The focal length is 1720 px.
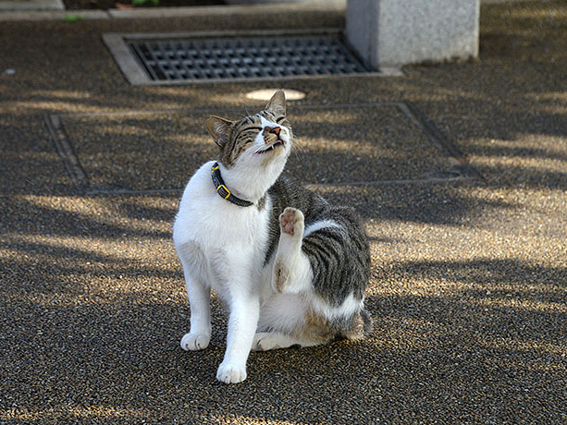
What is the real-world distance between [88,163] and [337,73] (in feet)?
13.5

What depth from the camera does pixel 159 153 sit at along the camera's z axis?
1208 centimetres

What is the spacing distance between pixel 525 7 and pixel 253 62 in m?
3.96

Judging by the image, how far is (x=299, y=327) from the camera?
303 inches

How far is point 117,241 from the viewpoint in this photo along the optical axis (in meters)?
9.89

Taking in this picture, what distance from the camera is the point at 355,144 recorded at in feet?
41.2

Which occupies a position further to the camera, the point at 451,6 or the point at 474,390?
the point at 451,6

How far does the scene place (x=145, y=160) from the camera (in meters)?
11.9

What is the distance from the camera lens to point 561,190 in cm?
1141

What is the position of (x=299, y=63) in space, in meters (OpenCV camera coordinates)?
(0.14, -1.36, 15.65)

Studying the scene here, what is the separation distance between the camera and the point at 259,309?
24.4ft

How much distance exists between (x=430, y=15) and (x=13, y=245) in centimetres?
650

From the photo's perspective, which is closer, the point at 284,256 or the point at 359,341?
the point at 284,256

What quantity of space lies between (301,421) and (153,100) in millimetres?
7144

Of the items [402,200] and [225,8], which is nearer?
[402,200]

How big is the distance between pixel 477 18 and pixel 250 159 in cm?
881

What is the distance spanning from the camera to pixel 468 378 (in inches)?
299

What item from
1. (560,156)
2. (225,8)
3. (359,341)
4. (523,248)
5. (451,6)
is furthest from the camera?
(225,8)

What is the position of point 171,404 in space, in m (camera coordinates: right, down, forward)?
(-0.46, 0.79, 7.08)

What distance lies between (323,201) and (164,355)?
106cm

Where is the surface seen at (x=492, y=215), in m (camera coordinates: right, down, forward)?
(1.31, 0.02, 10.78)

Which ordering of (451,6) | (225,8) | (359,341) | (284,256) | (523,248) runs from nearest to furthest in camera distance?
(284,256) < (359,341) < (523,248) < (451,6) < (225,8)

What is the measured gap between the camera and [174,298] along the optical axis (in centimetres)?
877
